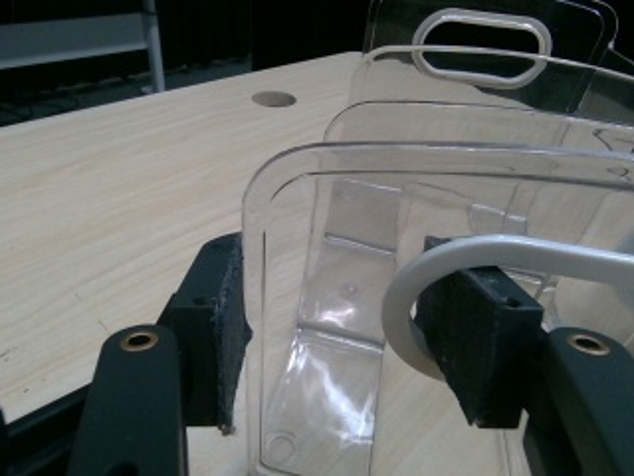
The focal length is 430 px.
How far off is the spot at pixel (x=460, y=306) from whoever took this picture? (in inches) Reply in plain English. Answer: From the lens, the spot at pixel (x=460, y=306) is about 3.3 inches away.
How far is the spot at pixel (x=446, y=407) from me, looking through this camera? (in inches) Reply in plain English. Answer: Looking through the camera, the spot at pixel (x=446, y=407) is about 7.9 inches away.
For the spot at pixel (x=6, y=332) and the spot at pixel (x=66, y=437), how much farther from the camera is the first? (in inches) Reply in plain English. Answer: The depth of the spot at pixel (x=6, y=332) exceeds that of the spot at pixel (x=66, y=437) by 5.7 inches.
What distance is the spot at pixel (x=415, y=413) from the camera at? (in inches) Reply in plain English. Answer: The distance between the lens and the spot at pixel (x=415, y=413) is 7.7 inches.
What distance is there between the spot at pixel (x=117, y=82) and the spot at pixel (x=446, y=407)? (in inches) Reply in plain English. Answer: From the spot at pixel (x=117, y=82) to the spot at pixel (x=446, y=407) it is 96.5 inches.
